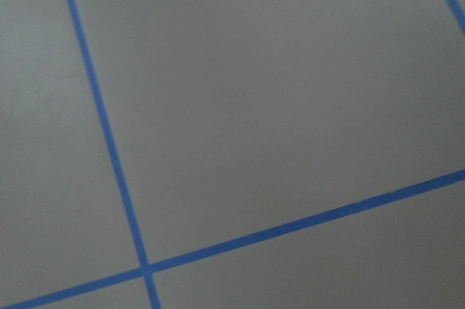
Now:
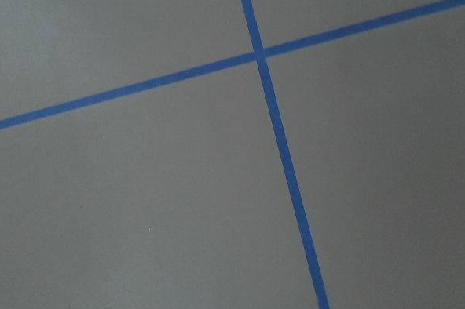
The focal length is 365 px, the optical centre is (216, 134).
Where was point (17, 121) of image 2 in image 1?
out of view
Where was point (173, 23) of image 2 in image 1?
[69, 239]
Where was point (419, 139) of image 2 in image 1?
out of view
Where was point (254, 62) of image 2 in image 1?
[141, 277]
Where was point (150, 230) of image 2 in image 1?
out of view
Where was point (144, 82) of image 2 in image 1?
[45, 297]
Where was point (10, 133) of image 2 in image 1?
out of view
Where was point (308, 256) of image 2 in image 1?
out of view
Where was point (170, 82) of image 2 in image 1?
[68, 297]
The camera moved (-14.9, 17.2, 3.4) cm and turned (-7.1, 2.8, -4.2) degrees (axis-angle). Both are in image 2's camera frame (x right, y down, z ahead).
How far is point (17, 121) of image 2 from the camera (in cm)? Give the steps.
Same point in image 1: out of view, so can't triangulate
Depth ≈ 40.3 cm
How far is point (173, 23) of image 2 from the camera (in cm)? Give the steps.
Same point in image 1: (69, 239)
Lens distortion: small
Corrected for the turn = (69, 239) rotated by (7.1, -2.8, 4.2) degrees = (46, 182)
Parallax in y = 182 - 23 = 159 px
Pixels from centre = 182 - 134 = 48 px
Depth = (focal length * move down - pixels from centre * move ahead) / parallax = (365 * 17.2 - 48 * 3.4) / 159 = (6278 - 163.2) / 159 = 6114.8 / 159 = 38.5 cm
